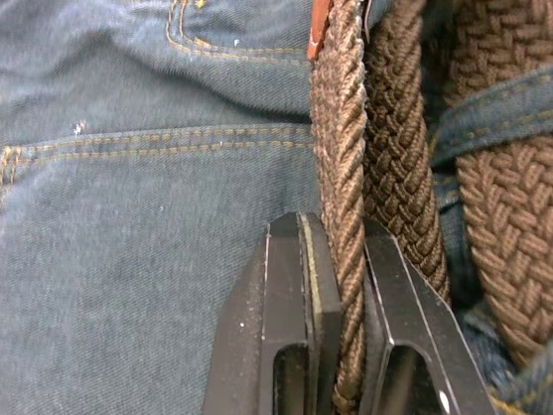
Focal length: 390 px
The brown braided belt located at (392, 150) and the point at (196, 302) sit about 7.9 centimetres from each other.
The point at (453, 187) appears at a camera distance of 10.8 centimetres.
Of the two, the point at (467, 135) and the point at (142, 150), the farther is the point at (142, 150).
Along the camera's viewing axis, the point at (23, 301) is 14.5 centimetres out.
